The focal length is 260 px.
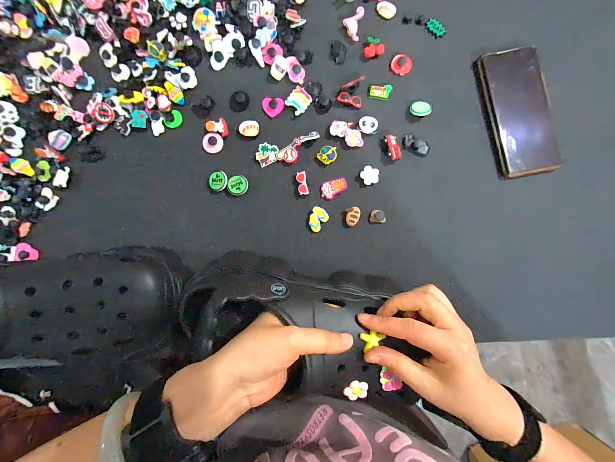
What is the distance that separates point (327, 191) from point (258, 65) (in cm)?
19.4

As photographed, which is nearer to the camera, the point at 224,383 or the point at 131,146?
the point at 224,383

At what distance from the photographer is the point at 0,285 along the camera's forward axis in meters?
0.23

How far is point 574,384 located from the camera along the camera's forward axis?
105.7 centimetres

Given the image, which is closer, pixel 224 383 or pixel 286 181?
pixel 224 383

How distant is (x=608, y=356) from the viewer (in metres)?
1.06

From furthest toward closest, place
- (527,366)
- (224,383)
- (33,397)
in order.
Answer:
1. (527,366)
2. (33,397)
3. (224,383)

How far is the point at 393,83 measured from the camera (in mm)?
339

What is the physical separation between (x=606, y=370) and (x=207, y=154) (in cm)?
166.5

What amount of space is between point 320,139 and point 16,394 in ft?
3.18

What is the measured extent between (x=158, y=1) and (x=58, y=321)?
40.7cm

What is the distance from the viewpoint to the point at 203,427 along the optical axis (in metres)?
0.19

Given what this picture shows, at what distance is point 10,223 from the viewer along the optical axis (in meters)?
0.33

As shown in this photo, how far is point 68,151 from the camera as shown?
341mm

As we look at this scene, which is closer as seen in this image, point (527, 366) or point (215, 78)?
point (215, 78)

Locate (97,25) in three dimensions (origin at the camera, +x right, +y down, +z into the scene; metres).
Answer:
(-0.281, -0.275, 0.345)

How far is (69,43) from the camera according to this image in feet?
1.14

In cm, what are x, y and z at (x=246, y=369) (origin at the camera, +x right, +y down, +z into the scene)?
(-4.7, 10.6, 19.8)

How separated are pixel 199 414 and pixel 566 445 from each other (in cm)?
35.4

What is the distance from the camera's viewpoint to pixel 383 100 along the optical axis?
13.38 inches

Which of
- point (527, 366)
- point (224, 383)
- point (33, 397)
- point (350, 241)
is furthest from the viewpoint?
point (527, 366)

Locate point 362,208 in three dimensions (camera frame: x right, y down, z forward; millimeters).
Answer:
(70, -29, 329)

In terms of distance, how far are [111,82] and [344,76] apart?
1.030ft
